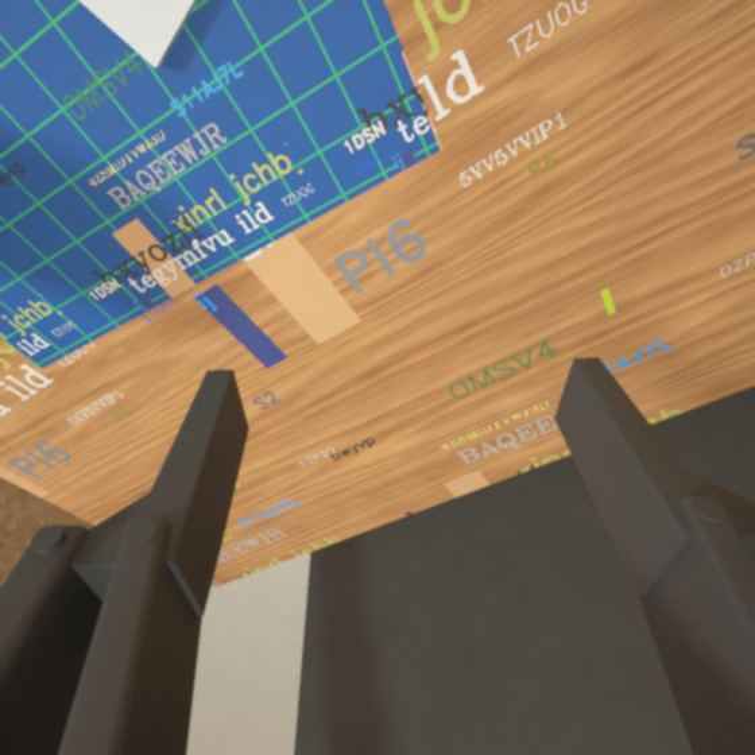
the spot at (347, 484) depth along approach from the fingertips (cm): 13
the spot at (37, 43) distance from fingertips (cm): 19
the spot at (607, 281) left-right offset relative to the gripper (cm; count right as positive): 12
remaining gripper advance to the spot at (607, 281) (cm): 13
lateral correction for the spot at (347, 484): left
